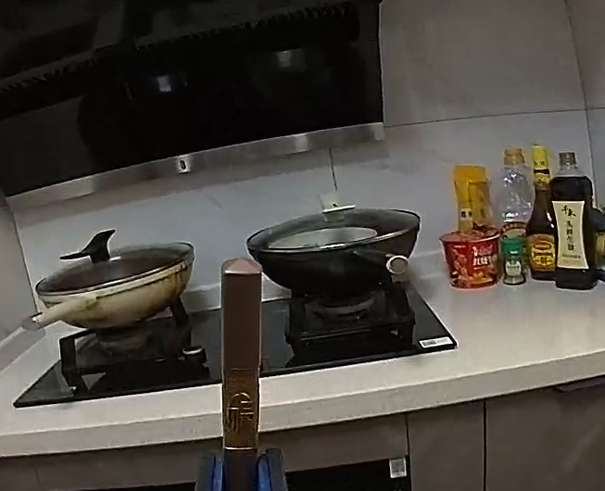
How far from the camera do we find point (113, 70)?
1.06m

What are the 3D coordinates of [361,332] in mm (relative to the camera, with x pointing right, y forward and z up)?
(104, 991, -149)

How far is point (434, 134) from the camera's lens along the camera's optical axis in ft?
4.31

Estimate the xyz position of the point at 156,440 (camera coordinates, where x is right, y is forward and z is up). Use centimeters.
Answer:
(-21.2, 78.4, -28.2)

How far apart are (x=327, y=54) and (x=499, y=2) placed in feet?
1.66

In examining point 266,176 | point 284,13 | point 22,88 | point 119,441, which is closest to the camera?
point 119,441

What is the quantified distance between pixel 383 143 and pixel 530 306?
514mm

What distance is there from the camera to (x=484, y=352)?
842mm

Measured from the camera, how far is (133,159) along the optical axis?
1.24 metres

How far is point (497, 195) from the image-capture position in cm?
131.0

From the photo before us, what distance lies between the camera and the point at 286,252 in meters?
0.97

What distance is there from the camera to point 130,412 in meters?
0.81

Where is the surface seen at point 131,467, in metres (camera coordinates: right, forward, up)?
(-0.260, 0.802, -0.336)

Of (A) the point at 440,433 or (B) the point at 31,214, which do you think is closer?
(A) the point at 440,433

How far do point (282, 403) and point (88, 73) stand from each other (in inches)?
29.42

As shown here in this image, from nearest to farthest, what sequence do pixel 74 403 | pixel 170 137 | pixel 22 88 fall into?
1. pixel 74 403
2. pixel 22 88
3. pixel 170 137

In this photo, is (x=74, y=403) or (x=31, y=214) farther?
(x=31, y=214)

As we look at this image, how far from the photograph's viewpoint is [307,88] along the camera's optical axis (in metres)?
1.17

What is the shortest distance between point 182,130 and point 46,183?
353 mm

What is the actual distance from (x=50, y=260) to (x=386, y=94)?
2.991ft

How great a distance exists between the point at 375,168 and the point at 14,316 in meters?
0.92

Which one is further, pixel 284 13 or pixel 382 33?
pixel 382 33

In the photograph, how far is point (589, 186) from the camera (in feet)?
3.42
